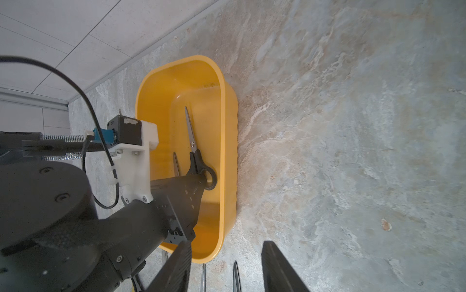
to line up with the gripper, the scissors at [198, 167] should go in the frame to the right.
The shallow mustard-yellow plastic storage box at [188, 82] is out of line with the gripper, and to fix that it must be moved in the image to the right.
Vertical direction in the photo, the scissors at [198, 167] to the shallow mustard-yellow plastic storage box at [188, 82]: up.
